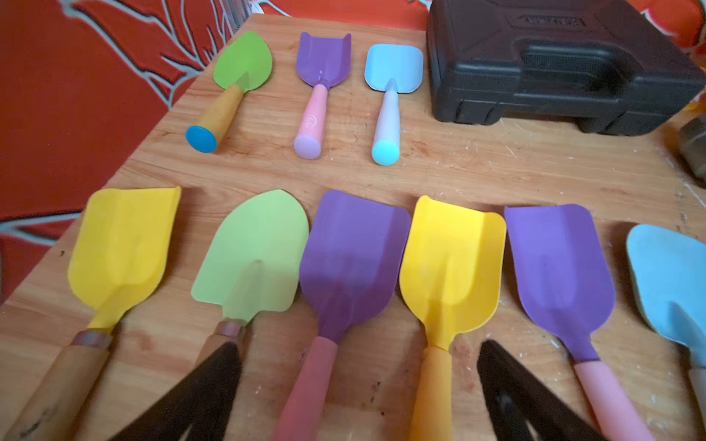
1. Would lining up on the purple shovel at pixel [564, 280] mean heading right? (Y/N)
Y
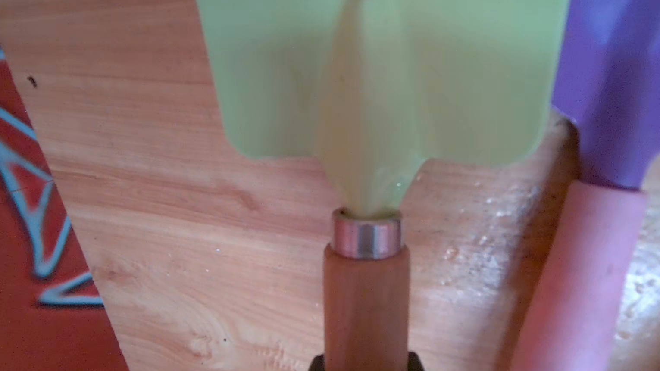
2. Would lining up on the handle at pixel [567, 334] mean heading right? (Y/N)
Y
